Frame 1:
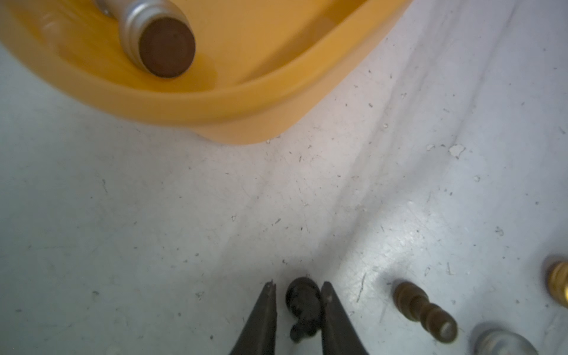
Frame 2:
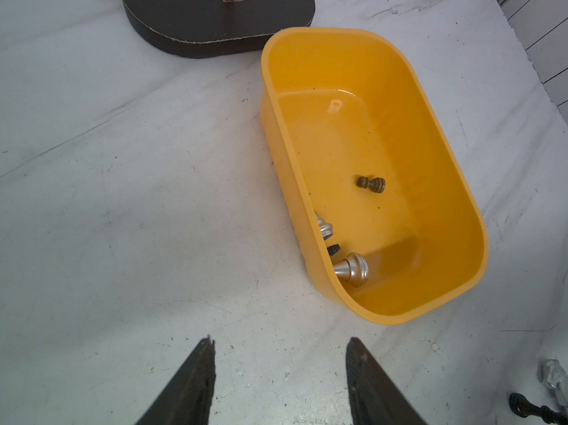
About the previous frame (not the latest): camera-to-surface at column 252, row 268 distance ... 0.10 m.
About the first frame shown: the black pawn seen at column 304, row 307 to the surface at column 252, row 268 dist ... 0.03 m.
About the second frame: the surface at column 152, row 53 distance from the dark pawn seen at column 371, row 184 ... 0.25 m.
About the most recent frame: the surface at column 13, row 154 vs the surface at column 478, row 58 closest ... The surface at column 13, row 154.
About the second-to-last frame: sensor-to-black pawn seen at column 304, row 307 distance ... 0.09 m.
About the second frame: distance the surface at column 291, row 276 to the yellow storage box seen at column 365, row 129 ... 0.18 m.
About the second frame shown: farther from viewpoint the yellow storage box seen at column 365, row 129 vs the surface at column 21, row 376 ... The yellow storage box seen at column 365, row 129.
